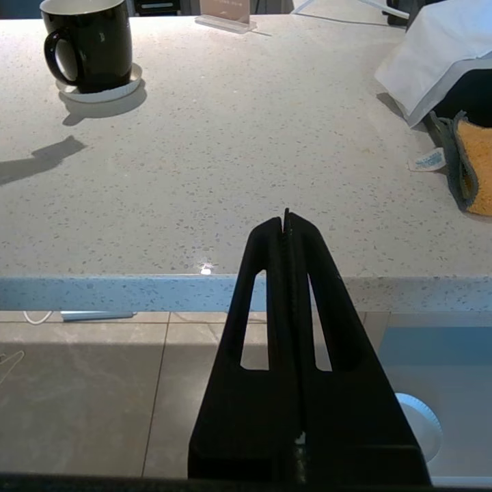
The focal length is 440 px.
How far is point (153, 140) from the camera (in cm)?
40.7
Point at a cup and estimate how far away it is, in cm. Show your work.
Pixel: (89, 55)
Edge pixels: (44, 46), (131, 46)
Span in pixels = 131 - 44 = 87 px
Real span ~ 8.8 cm
Depth = focal length * real span / span in pixels = 440 * 8.8 / 87 = 44.5 cm
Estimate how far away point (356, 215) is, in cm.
32.4
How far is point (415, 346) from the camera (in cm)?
67.3
